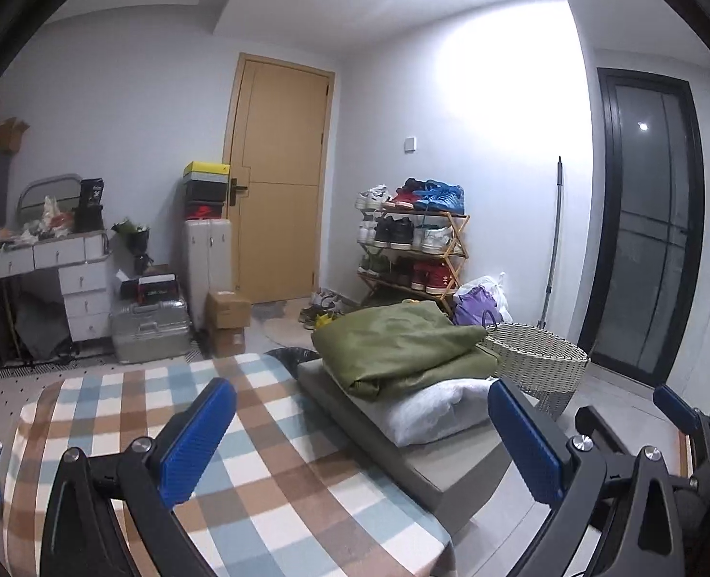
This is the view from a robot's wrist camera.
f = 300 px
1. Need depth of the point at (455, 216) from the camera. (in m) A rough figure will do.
1.27m
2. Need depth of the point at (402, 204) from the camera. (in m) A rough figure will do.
1.34m
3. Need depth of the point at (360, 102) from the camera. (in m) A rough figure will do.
1.99m
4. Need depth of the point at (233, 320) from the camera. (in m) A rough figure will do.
1.36m
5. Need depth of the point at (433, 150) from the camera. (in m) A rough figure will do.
1.54m
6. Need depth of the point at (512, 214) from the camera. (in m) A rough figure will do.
1.24m
